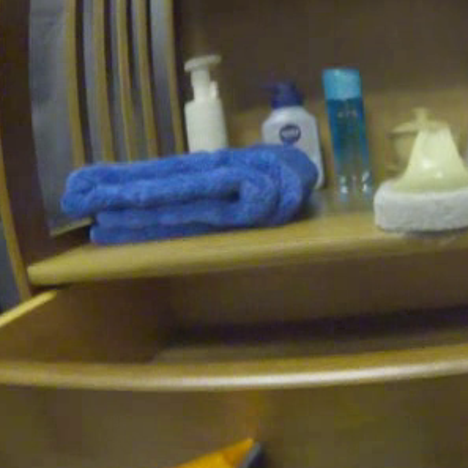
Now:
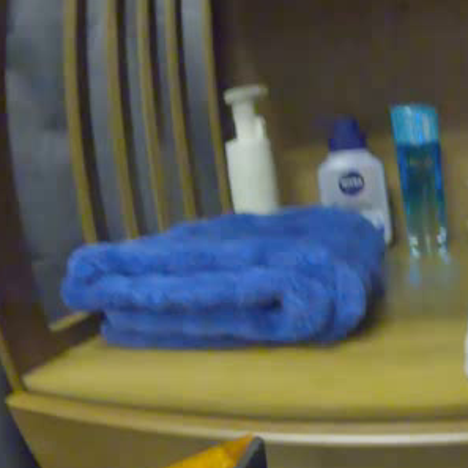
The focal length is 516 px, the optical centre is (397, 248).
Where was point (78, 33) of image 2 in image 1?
[76, 7]
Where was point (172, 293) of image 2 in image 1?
[155, 190]
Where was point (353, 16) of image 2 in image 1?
[292, 1]
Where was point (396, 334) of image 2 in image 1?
[326, 219]
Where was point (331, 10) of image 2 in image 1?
out of view
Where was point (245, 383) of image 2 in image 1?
[213, 246]
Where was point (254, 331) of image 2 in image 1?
[218, 217]
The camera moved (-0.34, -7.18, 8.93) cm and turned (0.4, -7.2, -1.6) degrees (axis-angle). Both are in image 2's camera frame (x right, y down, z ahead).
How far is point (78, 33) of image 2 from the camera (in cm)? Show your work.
Same point in image 1: (76, 7)
Lens distortion: too large to triangulate
Depth ~ 28.1 cm
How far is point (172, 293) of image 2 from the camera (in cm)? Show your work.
Same point in image 1: (155, 190)
Lens distortion: too large to triangulate
Depth ~ 24.3 cm
